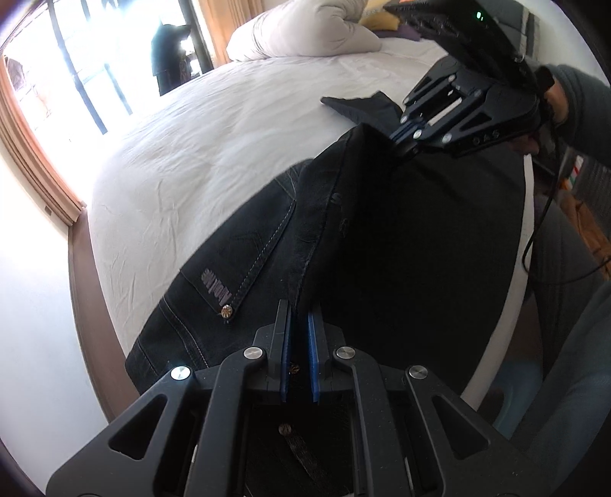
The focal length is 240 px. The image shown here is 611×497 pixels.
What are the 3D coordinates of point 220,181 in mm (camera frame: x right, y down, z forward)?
(-125, -107, 356)

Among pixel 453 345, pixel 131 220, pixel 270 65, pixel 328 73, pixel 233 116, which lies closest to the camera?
pixel 453 345

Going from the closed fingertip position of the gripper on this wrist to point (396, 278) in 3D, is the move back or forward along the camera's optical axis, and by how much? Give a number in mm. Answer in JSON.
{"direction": "forward", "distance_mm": 81}

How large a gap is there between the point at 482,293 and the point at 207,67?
2.769m

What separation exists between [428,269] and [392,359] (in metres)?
0.094

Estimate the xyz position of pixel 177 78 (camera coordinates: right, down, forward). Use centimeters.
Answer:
(-97.8, -136.5, 136.2)

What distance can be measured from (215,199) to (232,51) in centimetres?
159.8

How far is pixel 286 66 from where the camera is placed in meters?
0.844

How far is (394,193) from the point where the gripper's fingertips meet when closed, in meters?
0.170

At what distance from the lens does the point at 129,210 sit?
14.90 inches

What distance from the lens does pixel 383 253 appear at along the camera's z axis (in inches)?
8.61

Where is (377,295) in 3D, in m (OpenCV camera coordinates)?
(0.072, 0.043, 0.208)

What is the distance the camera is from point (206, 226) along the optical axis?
30.4 cm

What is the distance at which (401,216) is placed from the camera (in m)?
0.228

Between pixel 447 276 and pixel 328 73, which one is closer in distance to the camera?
pixel 447 276

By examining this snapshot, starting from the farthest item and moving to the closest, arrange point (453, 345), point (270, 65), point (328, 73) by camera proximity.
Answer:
point (270, 65) → point (328, 73) → point (453, 345)

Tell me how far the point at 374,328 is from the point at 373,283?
4.1cm

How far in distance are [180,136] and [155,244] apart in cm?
37.2

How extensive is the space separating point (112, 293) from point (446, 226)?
45.1 cm

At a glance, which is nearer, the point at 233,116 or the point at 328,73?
the point at 233,116

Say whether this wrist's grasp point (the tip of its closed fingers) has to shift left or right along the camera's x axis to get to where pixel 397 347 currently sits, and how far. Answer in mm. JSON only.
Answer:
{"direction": "right", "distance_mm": 90}

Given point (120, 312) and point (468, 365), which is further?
point (120, 312)

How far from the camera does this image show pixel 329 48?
86.8 cm

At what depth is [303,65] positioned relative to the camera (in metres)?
0.822

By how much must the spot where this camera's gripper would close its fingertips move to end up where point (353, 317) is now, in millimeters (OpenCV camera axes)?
(48, 26, 68)

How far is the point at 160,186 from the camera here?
1.287ft

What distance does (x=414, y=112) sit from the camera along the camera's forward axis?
184 mm
